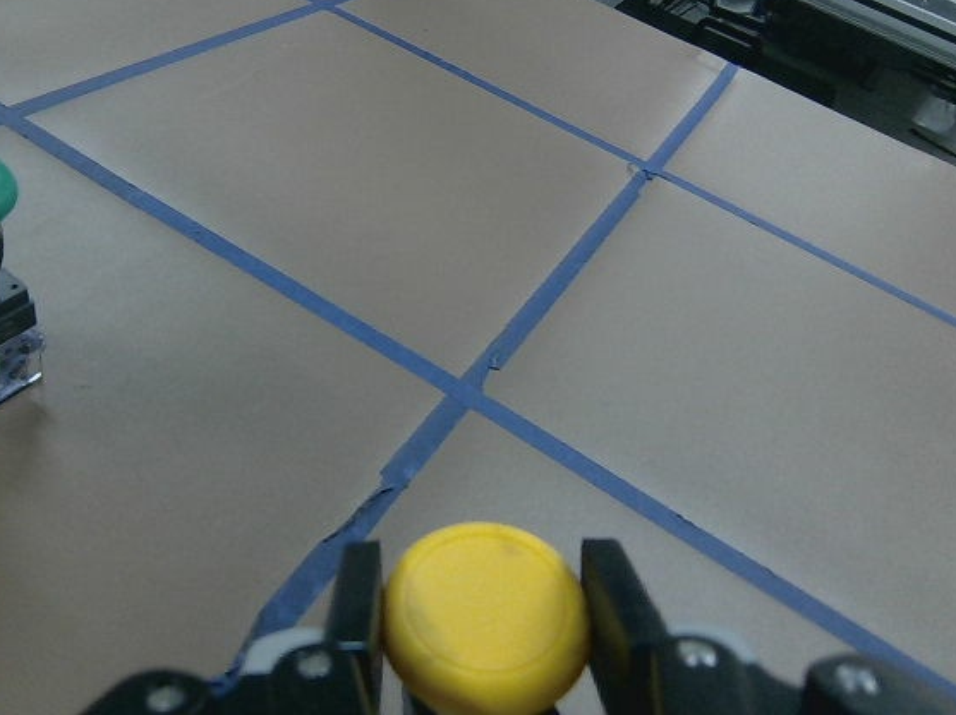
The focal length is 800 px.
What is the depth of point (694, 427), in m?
0.312
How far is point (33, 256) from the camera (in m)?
0.291
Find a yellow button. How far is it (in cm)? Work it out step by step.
Location: (483, 604)
Endpoints: (385, 618), (586, 618)
Size in the image = 586 - 385 = 201 px
Actual size ≈ 3.5 cm
Depth = focal length × actual size / size in the image = 800 × 3.5 / 201 = 13.9 cm
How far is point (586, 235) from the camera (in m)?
0.394
